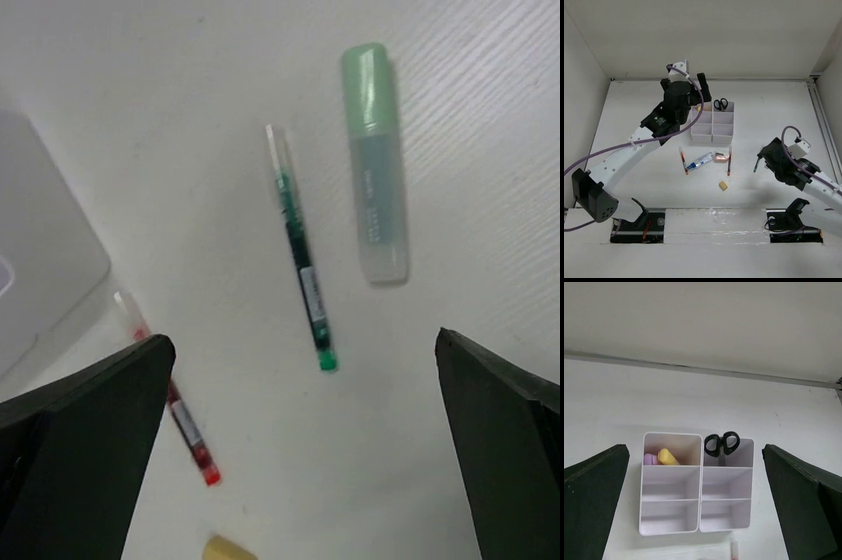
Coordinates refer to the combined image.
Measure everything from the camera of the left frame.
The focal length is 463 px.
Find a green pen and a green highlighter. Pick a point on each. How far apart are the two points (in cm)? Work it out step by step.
Green pen: pixel (304, 267), depth ≈ 25.7 cm
Green highlighter: pixel (372, 164), depth ≈ 23.1 cm
Difference across the image ≈ 6.2 cm
Depth difference = 25.7 - 23.1 = 2.6 cm
Total distance = √(difference across the image² + depth difference²) = √(6.2² + 2.6²) = 6.7 cm
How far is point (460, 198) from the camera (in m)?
0.229
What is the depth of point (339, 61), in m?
0.245
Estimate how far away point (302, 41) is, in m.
0.252
